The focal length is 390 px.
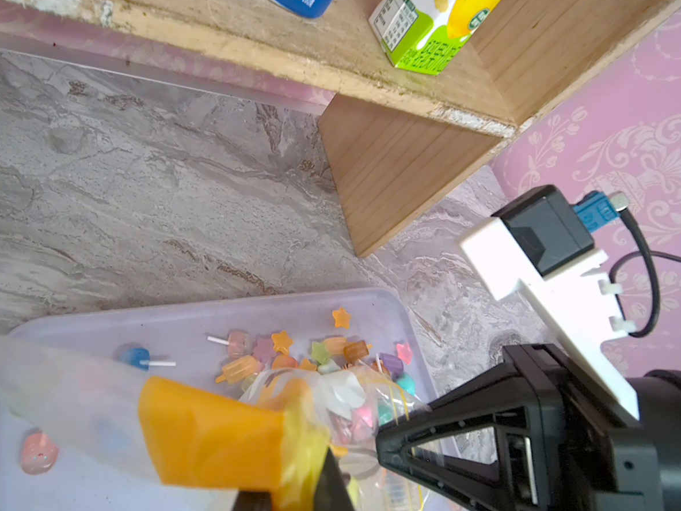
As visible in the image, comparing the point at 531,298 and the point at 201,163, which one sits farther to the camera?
the point at 201,163

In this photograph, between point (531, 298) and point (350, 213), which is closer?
point (531, 298)

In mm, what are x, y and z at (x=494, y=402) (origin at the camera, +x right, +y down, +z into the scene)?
(68, 62, 189)

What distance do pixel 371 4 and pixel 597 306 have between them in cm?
22.3

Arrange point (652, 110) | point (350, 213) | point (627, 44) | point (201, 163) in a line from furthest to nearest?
point (652, 110)
point (350, 213)
point (201, 163)
point (627, 44)

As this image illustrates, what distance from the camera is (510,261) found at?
0.591 feet

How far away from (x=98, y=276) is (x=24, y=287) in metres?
0.05

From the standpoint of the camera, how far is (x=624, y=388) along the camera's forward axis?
0.17 m

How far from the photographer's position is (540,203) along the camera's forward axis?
17.7cm

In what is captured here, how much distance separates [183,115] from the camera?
41.2cm

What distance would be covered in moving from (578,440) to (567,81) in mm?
225

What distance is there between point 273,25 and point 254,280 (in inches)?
9.04

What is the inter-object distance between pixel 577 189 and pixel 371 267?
0.46m

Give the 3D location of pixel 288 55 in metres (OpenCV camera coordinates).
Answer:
(-0.028, -0.096, 0.195)

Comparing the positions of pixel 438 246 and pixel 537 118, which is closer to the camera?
pixel 537 118

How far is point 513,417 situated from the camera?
0.618 feet

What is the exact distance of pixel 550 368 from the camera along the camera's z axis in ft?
0.68

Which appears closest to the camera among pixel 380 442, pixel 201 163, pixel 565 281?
pixel 565 281

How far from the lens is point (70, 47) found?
369mm

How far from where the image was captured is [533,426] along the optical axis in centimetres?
18.0

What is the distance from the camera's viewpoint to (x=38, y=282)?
0.27m

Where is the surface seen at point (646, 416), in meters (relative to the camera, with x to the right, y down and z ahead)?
(0.121, 0.060, 0.175)

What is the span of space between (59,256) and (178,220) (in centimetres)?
10.4
